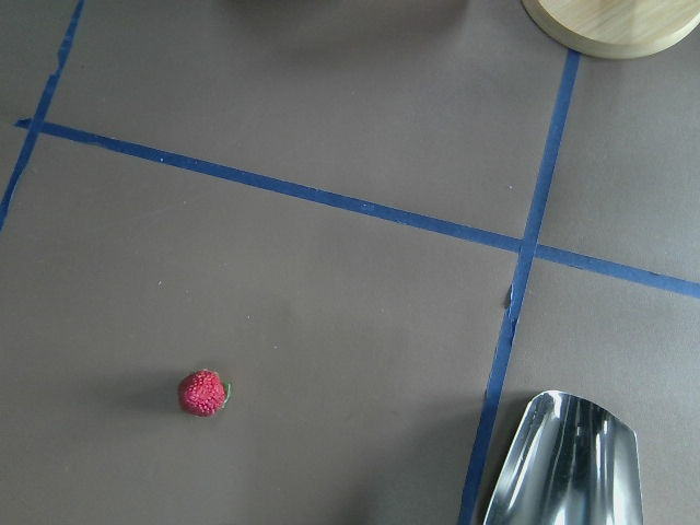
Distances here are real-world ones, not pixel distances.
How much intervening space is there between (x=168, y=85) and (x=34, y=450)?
29.4cm

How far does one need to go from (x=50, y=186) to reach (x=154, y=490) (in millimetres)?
246

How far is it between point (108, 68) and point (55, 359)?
0.235 m

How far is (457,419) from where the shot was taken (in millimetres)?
349

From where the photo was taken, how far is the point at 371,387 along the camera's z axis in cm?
35.7

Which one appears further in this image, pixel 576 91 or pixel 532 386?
pixel 576 91

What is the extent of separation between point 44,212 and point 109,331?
0.111 m

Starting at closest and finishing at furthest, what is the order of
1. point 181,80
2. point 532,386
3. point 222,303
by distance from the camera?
1. point 532,386
2. point 222,303
3. point 181,80

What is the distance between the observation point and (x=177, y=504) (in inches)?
13.95

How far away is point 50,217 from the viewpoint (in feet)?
1.299

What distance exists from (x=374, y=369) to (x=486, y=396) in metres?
0.079

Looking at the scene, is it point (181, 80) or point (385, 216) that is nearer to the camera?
point (385, 216)

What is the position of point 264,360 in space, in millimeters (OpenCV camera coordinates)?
(-63, 72, 366)

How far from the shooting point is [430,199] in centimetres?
37.5

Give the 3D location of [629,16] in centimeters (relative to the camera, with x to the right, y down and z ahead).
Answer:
(20.6, -18.0, 37.2)

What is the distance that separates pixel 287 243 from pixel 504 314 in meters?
0.166

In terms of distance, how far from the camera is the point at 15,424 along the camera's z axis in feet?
1.219

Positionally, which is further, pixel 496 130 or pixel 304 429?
pixel 496 130

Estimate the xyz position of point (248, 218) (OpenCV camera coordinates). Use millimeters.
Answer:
(-78, -32, 383)

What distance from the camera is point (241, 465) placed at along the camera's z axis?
1.166 ft

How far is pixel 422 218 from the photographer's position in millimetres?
373

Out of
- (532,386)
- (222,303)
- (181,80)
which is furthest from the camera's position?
(181,80)

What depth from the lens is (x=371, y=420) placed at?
35.3cm
